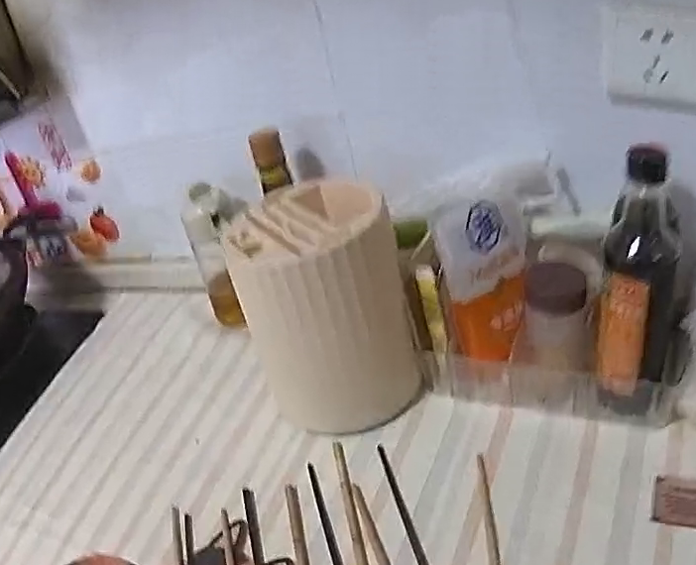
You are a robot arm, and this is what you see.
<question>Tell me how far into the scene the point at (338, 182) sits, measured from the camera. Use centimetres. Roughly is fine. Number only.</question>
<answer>56</answer>
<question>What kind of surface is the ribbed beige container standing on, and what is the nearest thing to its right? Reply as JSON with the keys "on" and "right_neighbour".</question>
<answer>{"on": "striped countertop covering", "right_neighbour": "clear bin of condiments"}</answer>
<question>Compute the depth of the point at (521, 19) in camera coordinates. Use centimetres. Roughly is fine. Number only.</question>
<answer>48</answer>
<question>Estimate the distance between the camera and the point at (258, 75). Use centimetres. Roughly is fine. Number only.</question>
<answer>62</answer>
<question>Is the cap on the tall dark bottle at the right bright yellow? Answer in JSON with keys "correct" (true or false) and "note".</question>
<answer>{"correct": false, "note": "The cap isn't yellow; it is dark with a reddish top."}</answer>
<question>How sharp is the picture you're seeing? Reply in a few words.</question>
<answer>Somewhat blurry and soft</answer>
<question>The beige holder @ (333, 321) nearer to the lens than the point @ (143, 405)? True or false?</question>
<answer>true</answer>
